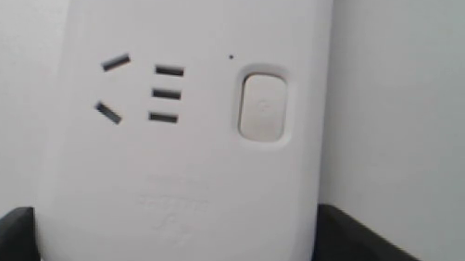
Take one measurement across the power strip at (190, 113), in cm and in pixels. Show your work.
Actual size ≈ 6.4 cm
Edge pixels: (58, 103), (321, 123)
Apparent size = √((321 − 58)² + (123 − 103)²) = 264 px
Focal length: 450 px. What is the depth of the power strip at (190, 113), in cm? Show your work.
Distance = focal length × actual size ÷ apparent size = 450 × 6.4 ÷ 264 = 10.9 cm
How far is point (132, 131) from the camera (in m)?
0.108
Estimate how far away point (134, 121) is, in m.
0.108
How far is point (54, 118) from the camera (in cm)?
11.1
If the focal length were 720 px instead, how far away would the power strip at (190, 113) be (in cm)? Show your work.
Distance = focal length × actual size ÷ apparent size = 720 × 6.4 ÷ 264 = 17.5 cm
